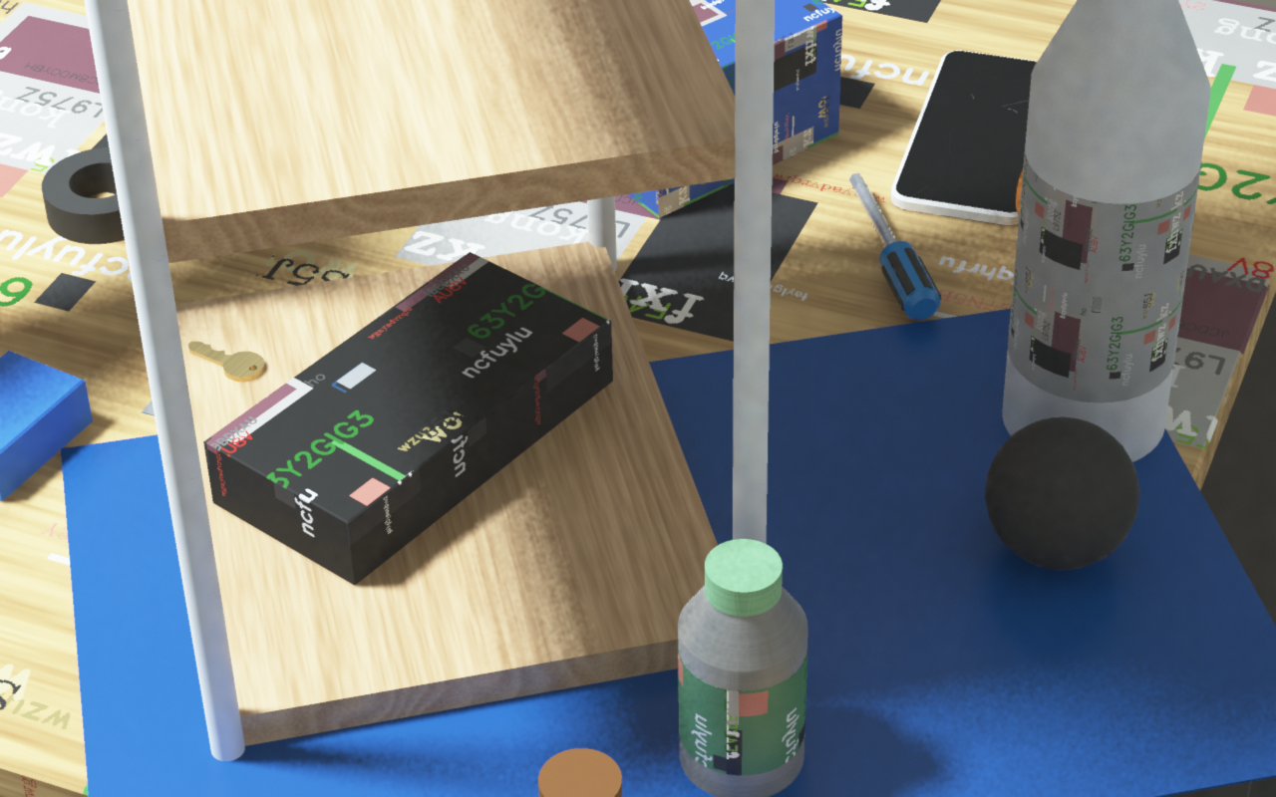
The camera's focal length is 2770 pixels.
Between the ball at pixel column 1062, row 493 and the phone at pixel column 969, row 140, the one lying at greater depth is the phone.
The scene depth at the box at pixel column 409, row 415 is 1.2 metres.
The vector from the box at pixel column 409, row 415 to the screwdriver at pixel column 899, row 262 has a length of 0.3 metres.
